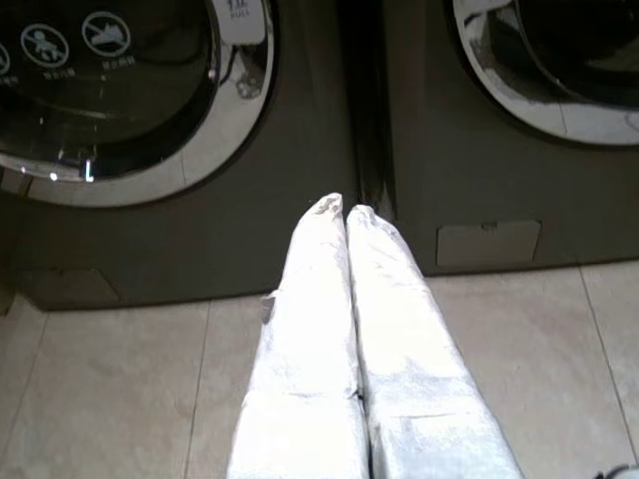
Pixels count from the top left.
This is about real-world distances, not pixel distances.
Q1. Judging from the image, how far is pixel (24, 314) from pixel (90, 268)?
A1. approx. 274 millimeters

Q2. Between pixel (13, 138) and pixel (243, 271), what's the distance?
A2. approx. 425 millimeters

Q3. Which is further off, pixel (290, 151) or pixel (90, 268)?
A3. pixel (90, 268)

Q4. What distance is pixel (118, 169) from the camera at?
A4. approx. 831 millimeters

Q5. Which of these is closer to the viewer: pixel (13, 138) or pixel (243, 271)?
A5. pixel (13, 138)

